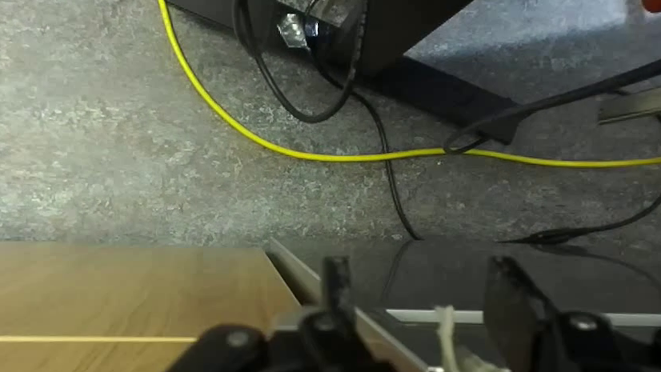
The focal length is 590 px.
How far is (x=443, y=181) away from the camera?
1.028 meters

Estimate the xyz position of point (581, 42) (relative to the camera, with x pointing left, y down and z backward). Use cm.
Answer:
(-44.4, -25.5, -107.6)

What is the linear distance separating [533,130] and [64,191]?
810 millimetres

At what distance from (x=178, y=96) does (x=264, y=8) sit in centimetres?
20.4

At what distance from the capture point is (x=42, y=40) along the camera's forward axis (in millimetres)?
956

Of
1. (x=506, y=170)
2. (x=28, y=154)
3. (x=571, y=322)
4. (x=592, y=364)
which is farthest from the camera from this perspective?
(x=506, y=170)

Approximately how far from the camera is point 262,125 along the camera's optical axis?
99.9 cm

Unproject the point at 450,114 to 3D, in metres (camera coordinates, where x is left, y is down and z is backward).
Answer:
(-0.194, -0.115, -0.973)

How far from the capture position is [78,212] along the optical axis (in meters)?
0.957

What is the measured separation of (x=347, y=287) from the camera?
14.5 centimetres

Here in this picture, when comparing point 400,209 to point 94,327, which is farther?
point 400,209

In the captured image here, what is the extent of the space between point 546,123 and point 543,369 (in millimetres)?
997

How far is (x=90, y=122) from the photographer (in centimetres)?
96.5

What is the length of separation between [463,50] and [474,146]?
16.9 cm

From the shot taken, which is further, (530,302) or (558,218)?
(558,218)

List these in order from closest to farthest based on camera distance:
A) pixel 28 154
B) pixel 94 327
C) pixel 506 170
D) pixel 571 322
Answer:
pixel 571 322 → pixel 94 327 → pixel 28 154 → pixel 506 170

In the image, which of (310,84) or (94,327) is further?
(310,84)

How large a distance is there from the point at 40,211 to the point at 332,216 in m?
0.485

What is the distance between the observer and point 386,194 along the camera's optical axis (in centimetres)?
102.1

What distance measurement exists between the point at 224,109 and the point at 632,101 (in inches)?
27.35

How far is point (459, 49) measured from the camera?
1040 millimetres

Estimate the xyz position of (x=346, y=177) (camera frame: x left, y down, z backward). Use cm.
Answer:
(-2.6, -1.5, -101.3)

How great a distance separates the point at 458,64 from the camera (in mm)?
1038
